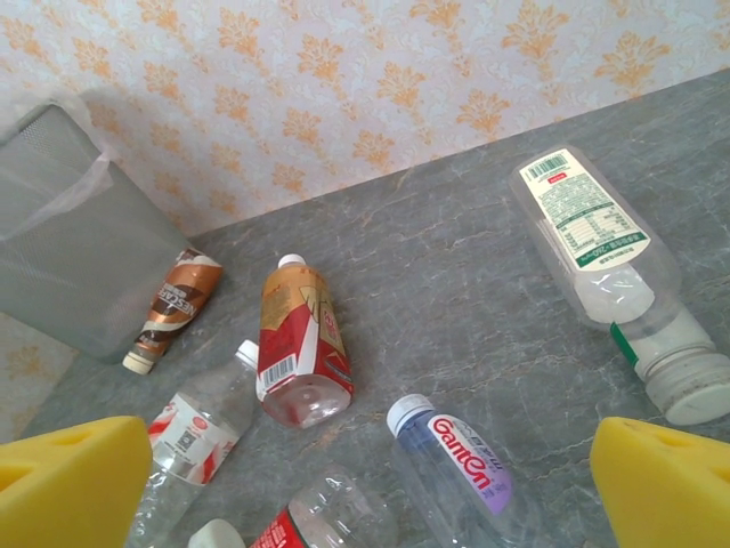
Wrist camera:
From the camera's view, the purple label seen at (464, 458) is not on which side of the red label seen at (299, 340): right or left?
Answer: Left.
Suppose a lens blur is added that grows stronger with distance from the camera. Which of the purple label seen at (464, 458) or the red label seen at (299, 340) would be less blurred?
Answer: The purple label.
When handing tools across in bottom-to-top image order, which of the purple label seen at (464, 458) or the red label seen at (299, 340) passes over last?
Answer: The red label.
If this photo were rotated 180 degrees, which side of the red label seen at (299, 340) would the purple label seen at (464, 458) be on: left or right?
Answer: Left.
